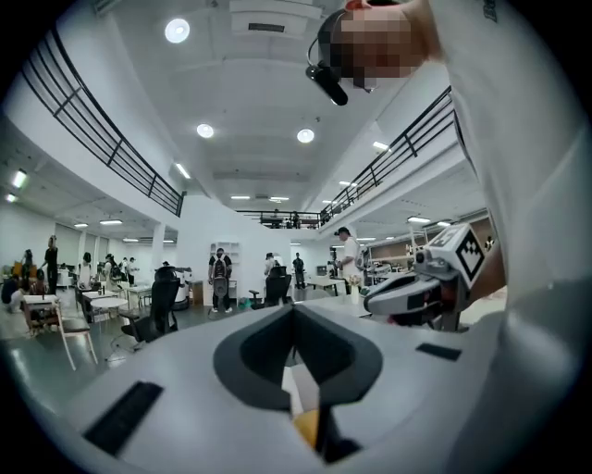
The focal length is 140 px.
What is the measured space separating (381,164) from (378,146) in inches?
106.67

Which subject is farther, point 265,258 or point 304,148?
point 304,148

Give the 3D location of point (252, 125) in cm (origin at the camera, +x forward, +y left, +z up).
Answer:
(413.6, 155.2, 402.3)

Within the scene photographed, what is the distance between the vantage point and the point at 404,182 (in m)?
2.266

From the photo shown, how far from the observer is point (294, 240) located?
254.56 inches

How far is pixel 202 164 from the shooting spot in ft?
17.322

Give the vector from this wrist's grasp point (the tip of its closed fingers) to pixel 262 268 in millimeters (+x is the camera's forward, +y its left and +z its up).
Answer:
(4162, 1043, -930)

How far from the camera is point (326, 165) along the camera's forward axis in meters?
5.707

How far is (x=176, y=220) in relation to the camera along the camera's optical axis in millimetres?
3841

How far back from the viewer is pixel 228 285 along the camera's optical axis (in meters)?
3.344

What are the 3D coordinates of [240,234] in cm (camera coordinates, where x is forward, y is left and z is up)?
(433.5, 177.9, 6.9)

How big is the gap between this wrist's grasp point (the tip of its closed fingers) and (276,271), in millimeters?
2076

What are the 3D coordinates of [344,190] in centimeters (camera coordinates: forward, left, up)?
(473.0, -177.6, 167.8)

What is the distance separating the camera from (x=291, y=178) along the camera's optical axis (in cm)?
739.8

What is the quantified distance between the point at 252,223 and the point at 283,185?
4413mm

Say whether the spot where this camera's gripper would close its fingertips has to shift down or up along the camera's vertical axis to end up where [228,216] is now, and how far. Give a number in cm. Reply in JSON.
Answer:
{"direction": "up", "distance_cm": 74.9}

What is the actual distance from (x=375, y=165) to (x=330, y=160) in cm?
211.7

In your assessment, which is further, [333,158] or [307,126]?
[333,158]

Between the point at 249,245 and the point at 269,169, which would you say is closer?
the point at 249,245

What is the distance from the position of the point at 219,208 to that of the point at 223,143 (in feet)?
9.459

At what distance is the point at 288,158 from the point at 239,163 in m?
2.358

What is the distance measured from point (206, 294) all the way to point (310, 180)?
23.880 feet

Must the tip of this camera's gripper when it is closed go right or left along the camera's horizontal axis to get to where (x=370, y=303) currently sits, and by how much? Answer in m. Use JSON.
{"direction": "right", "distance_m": 0.092}

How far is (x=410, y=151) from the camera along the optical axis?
7.253 feet

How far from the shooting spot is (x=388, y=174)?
9.402ft
